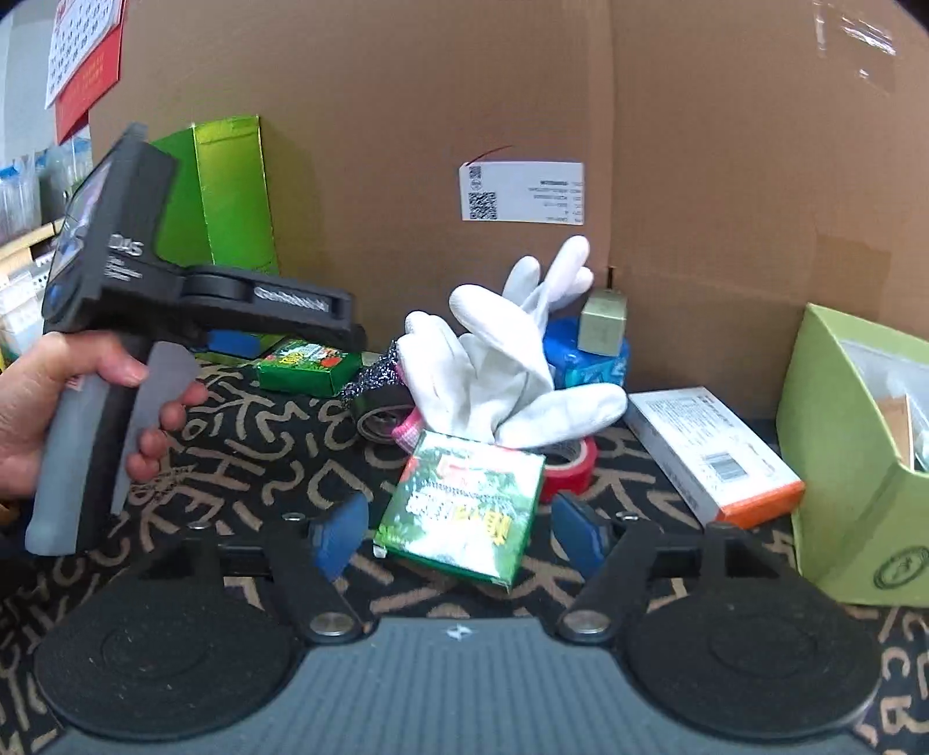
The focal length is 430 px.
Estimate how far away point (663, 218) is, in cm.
22.7
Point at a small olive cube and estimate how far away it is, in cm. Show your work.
Position in the image: (604, 323)
Edge pixels: (579, 319), (626, 324)
Size in pixels = √((626 - 579)² + (324 - 319)²) = 47 px
Physical size ≈ 2.5 cm
Depth = focal length × physical size / size in pixels = 430 × 2.5 / 47 = 22.9 cm
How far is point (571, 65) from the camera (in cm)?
19.5
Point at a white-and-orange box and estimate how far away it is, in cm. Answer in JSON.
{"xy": [715, 459], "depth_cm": 20.3}
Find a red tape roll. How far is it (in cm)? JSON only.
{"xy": [572, 465], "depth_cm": 21.0}
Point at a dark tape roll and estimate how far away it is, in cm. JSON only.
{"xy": [378, 419], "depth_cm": 24.6}
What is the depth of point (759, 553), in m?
0.068
